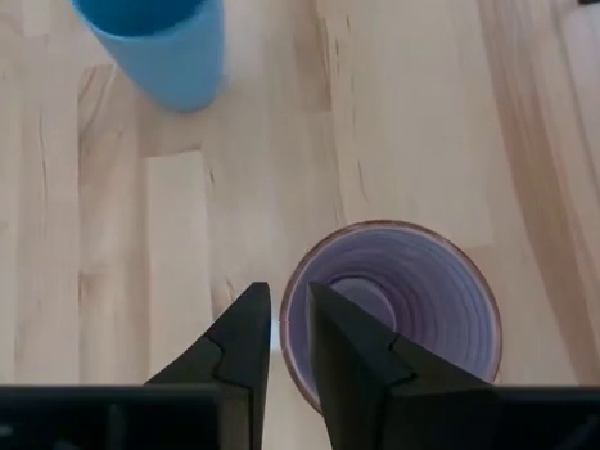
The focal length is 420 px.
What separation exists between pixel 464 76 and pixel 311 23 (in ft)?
0.37

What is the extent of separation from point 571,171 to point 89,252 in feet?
1.06

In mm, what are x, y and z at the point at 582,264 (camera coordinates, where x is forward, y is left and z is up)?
(277, -174, -24)

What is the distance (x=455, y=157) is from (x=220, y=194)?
15.9 cm

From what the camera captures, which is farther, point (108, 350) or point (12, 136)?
point (12, 136)

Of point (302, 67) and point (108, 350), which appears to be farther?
point (302, 67)

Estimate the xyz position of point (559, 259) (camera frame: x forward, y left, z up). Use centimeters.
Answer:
(27.7, -16.1, -2.1)

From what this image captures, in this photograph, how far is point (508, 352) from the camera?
0.870 ft

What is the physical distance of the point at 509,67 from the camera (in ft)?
0.99

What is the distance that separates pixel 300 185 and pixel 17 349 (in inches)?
8.59

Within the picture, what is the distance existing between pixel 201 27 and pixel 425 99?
0.16 metres

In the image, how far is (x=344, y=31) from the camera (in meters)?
0.31

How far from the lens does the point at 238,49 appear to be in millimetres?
302

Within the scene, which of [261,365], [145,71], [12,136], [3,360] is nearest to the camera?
[261,365]

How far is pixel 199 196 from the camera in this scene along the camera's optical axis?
28.0cm

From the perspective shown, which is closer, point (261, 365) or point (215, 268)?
point (261, 365)

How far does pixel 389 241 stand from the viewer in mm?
186

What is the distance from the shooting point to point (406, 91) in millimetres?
297

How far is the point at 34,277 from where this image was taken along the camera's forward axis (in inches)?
10.48

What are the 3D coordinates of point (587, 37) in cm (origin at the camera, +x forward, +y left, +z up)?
(30.8, -19.6, 12.8)

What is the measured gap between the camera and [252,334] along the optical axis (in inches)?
2.92

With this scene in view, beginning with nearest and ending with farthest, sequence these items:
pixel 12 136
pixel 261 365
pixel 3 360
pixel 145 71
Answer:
pixel 261 365 < pixel 145 71 < pixel 3 360 < pixel 12 136

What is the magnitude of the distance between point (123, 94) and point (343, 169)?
0.17m
